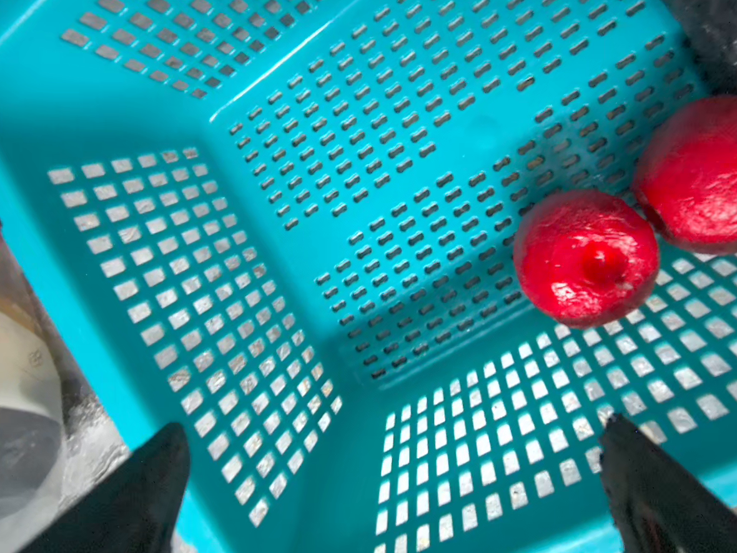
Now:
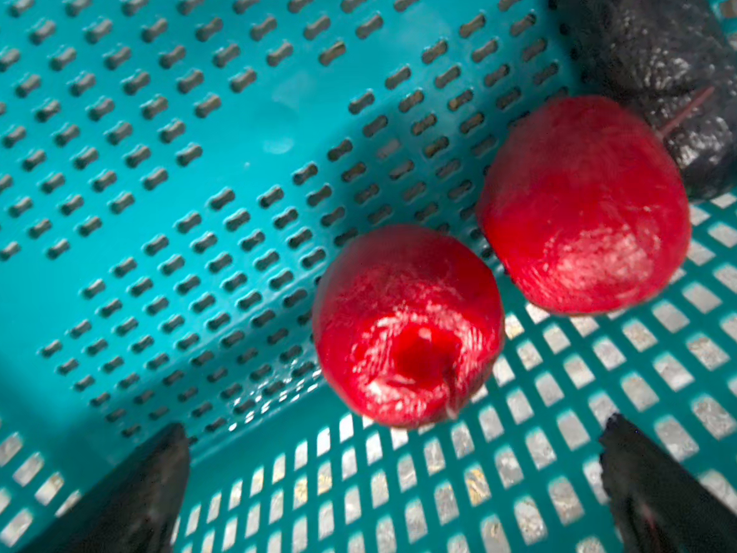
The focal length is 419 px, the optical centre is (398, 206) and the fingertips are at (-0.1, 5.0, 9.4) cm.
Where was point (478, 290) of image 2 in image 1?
[640, 223]
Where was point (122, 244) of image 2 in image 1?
[378, 208]
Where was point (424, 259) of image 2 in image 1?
[599, 201]
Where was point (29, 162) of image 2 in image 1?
[332, 154]
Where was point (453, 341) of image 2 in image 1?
[622, 257]
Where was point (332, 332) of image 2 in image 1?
[536, 247]
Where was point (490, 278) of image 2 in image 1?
[647, 223]
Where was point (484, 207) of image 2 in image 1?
[639, 178]
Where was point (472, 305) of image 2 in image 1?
[637, 231]
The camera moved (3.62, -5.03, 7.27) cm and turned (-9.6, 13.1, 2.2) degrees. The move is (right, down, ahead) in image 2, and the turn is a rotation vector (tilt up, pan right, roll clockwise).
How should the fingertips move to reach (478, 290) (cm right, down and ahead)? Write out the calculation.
Same point in image 1: (640, 223)
Lens distortion: small
Without the rotation = (640, 223) rotated by (9.6, -13.1, -2.2) degrees = (526, 147)
Disparity in y = 147 − 290 = -143 px
Pixels from centre = 147 − 206 = -59 px
Depth = (focal length × move down − pixels from centre × move ahead) / disparity = (419 × (-5.03) − (-59) × 7.27) / (-143) = (-2107.57 − (-428.93)) / (-143) = -1678.64 / (-143) = 11.7 cm
Right of the camera = (x − centre x) × depth / focal length = (478 − 398) × 11.7 / 419 = 2.2 cm
Down from the camera = (y − centre y) × depth / focal length = (290 − 206) × 11.7 / 419 = 2.3 cm
Offset = (right, down, depth) − fingertips = (2.2, 2.3, 11.7) − (-0.1, 5.0, 9.4) = (2.3, -2.7, 2.3) cm
If I closed now, would that point be between the fingertips? no
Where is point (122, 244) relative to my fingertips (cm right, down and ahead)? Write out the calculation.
Same point in image 1: (378, 208)
Lens distortion: small
Without the rotation = (378, 208) rotated by (9.6, -13.1, -2.2) degrees = (277, 138)
Disparity in x = 277 − 122 = 155 px
Pixels from centre = 277 − 398 = -121 px
Depth = (focal length × move right − pixels from centre × move ahead) / disparity = (419 × 3.62 − (-121) × 7.27) / 155 = (1516.78 − (-879.67)) / 155 = 2396.45 / 155 = 15.5 cm
Right of the camera = (x − centre x) × depth / focal length = (122 − 398) × 15.5 / 419 = -10.2 cm
Down from the camera = (y − centre y) × depth / focal length = (244 − 206) × 15.5 / 419 = 1.4 cm
Offset = (right, down, depth) − fingertips = (-10.2, 1.4, 15.5) − (-0.1, 5.0, 9.4) = (-10.1, -3.6, 6.1) cm
If I closed now, would that point be between the fingertips? no
